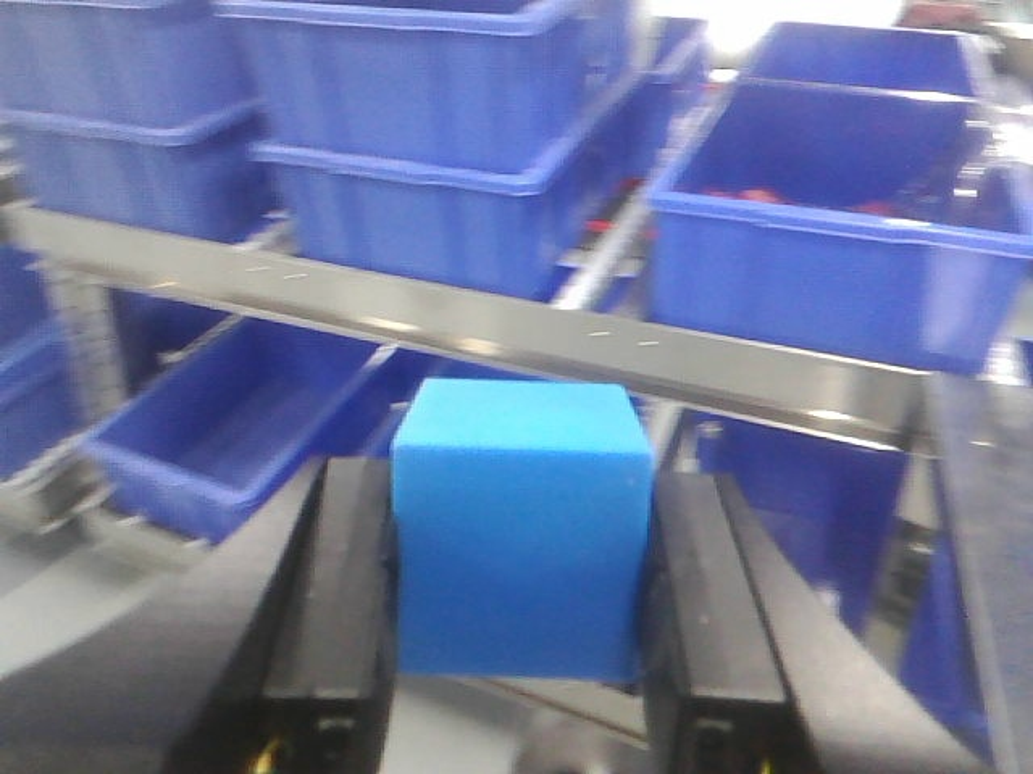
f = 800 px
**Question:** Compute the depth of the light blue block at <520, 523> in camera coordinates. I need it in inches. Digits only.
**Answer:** 4.1

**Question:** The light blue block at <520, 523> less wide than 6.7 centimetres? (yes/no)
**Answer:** Yes.

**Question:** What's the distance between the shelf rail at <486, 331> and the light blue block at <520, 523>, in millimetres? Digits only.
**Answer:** 868

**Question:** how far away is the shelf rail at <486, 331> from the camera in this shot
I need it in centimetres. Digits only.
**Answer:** 97.0

